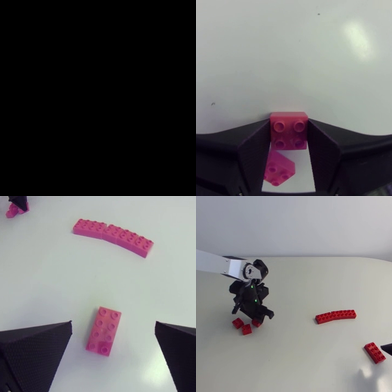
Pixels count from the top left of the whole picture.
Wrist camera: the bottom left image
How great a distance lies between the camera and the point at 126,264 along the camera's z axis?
237mm

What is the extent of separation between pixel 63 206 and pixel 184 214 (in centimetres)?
35.7

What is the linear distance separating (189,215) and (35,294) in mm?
457

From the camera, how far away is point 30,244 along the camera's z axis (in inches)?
10.71

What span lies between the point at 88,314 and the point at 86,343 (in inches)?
1.69

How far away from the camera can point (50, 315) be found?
0.683ft

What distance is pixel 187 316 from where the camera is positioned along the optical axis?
19.4cm

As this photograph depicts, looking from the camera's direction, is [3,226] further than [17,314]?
Yes

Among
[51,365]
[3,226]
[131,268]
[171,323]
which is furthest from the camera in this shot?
[3,226]

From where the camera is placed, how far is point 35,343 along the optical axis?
0.067m

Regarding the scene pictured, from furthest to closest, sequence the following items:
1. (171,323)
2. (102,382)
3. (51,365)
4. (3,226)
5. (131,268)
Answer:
(3,226), (131,268), (171,323), (102,382), (51,365)

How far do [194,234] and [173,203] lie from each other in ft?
0.502

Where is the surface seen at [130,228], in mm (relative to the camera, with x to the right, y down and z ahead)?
(69, -144, 275)

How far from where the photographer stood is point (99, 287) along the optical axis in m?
0.223

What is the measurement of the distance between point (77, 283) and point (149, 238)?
0.177 metres

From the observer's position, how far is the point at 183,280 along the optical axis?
0.723ft

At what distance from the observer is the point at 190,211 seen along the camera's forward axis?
0.317 meters

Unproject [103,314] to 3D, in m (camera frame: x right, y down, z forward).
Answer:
(0.007, 0.026, 0.182)

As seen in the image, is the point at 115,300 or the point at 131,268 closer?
the point at 115,300

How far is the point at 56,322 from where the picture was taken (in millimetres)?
204

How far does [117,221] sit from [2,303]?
0.298 m

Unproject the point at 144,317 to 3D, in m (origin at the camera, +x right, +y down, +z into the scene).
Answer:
(0.069, 0.036, 0.200)

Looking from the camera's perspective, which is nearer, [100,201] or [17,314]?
[17,314]
